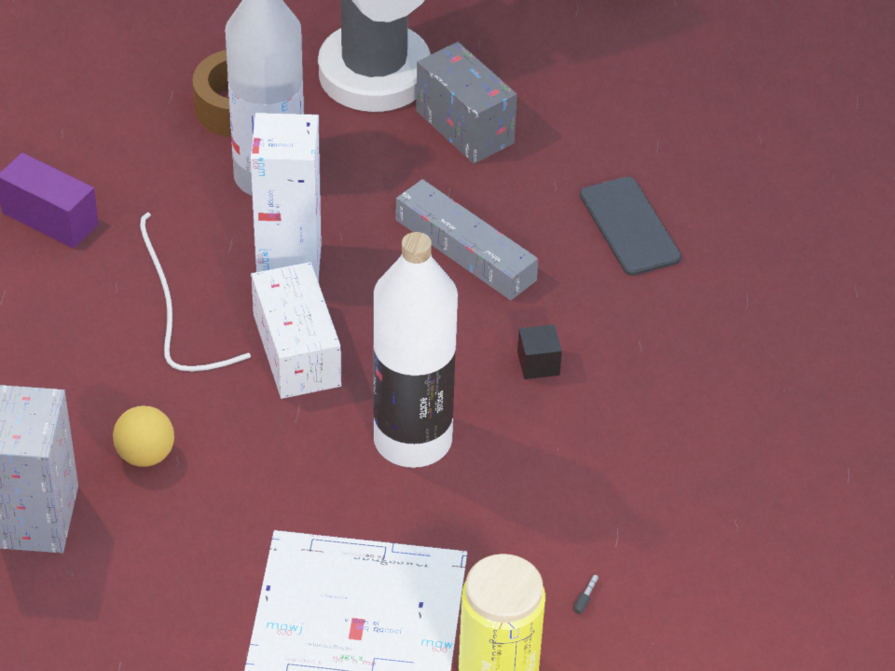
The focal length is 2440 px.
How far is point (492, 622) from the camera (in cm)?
239.9
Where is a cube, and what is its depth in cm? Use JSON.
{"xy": [539, 351], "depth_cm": 276.7}
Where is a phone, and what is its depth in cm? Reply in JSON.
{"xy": [630, 225], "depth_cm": 295.2}
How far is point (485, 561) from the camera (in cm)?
242.9
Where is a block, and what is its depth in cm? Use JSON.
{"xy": [48, 200], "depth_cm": 288.0}
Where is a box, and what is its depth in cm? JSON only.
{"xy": [286, 190], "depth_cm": 276.0}
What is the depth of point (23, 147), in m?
3.031
